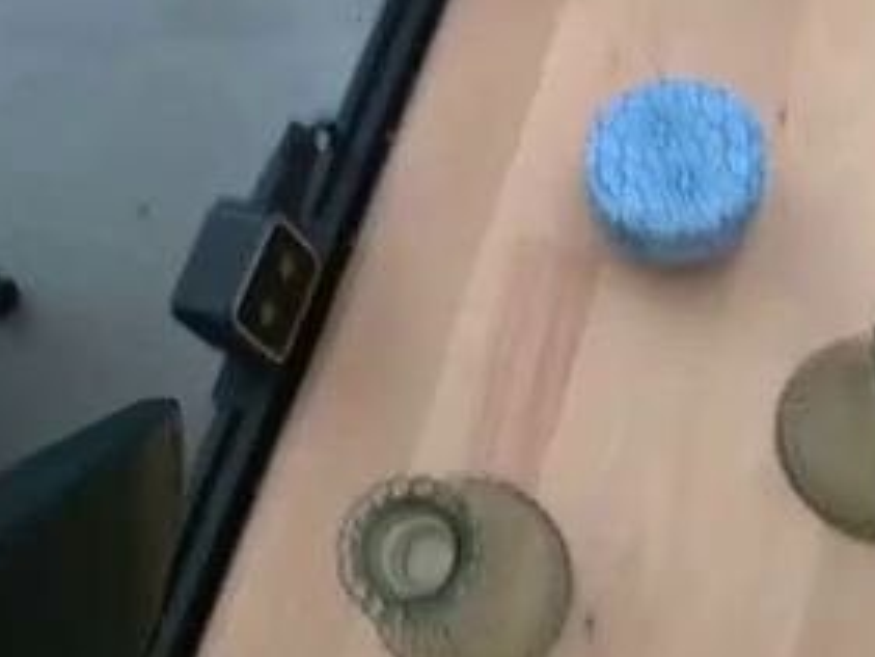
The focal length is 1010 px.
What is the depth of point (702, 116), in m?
0.346
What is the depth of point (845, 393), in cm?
33.9
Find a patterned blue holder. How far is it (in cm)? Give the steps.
Location: (671, 141)
Edge pixels: (675, 82), (675, 266)
Size in the image = 266 - 82 = 184 px
Real size: about 6.4 cm
Distance = focal length * real size / size in the image = 1010 * 6.4 / 184 = 35.1 cm
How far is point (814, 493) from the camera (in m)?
0.329
